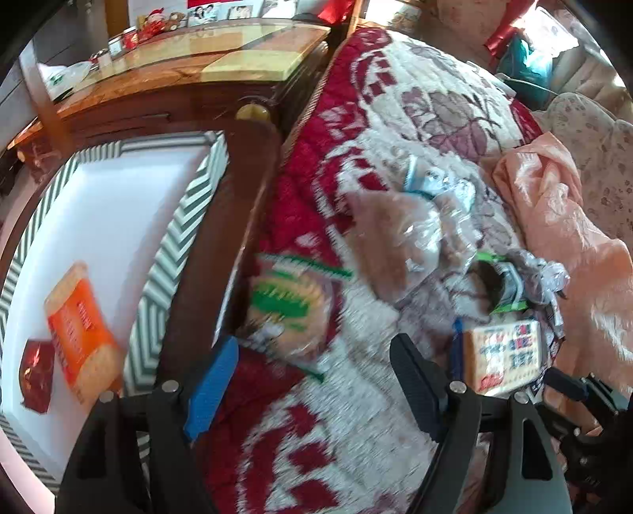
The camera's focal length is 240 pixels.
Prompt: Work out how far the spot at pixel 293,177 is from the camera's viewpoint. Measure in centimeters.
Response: 23.0 cm

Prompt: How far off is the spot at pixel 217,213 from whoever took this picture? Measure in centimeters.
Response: 18.0 cm

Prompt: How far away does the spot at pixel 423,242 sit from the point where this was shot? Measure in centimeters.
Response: 16.1 cm

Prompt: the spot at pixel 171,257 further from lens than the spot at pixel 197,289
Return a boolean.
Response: False

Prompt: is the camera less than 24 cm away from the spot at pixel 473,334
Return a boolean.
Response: True

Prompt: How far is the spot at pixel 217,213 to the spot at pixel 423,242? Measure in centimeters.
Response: 15.9 cm

